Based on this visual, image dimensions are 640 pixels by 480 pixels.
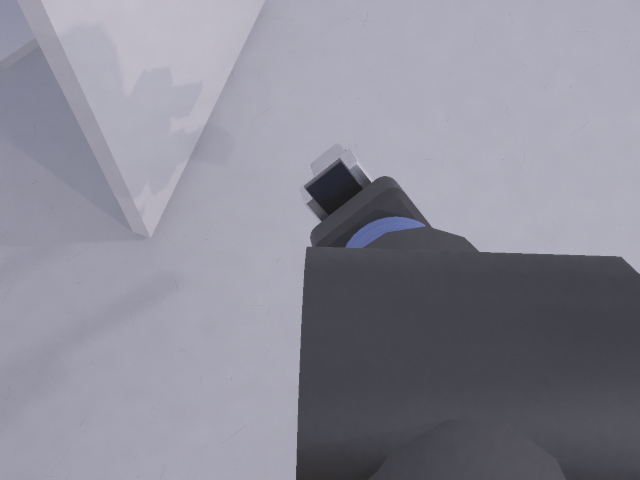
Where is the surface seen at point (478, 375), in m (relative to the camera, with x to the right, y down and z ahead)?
(0.044, 0.037, 0.236)

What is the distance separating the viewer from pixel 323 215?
1.384 feet

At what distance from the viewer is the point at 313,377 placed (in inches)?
9.26

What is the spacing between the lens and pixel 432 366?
236 millimetres

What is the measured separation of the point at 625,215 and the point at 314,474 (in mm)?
464

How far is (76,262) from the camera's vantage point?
0.61 m

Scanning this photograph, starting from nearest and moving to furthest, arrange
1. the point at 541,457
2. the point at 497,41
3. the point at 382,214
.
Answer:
the point at 541,457, the point at 382,214, the point at 497,41

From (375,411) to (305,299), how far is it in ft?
0.12

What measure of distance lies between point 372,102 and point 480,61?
9.5 centimetres

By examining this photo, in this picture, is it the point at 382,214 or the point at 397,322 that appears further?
the point at 382,214

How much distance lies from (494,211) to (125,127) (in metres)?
0.28

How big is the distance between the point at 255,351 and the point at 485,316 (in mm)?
363

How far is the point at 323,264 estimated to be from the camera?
260 mm

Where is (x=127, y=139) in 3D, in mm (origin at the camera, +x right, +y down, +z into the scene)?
(-116, -61, 516)

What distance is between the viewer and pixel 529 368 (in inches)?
9.31

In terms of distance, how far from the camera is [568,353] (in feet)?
0.78

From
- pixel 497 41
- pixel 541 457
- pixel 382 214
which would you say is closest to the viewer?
pixel 541 457

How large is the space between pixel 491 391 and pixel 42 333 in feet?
1.42

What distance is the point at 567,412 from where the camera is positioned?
233 mm

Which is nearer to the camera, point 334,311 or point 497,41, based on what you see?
point 334,311

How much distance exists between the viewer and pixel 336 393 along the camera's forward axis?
0.23 meters

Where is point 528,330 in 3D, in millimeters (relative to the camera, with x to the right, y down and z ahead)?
(59, 25, 240)

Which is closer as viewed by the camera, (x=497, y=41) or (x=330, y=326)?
(x=330, y=326)
